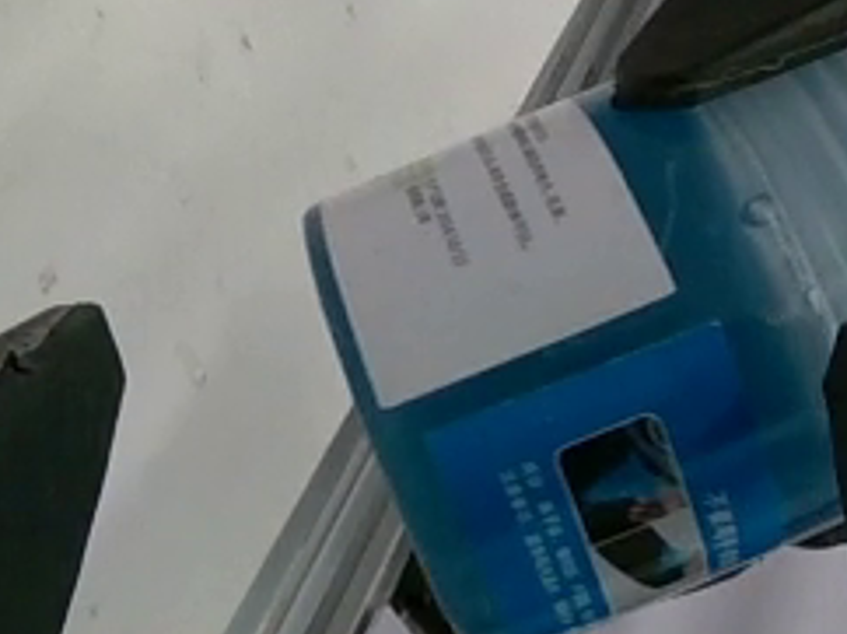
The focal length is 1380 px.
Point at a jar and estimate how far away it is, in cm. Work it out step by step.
Pixel: (596, 387)
Edge pixels: (573, 98), (761, 559)
Apparent size = sqrt((761 - 573)^2 + (559 - 98)^2) = 498 px
True size: about 5.9 cm
Depth = focal length * true size / apparent size = 1380 * 5.9 / 498 = 16.3 cm
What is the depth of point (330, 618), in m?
0.41
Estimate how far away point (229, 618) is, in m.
0.37
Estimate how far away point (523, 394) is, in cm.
14.9
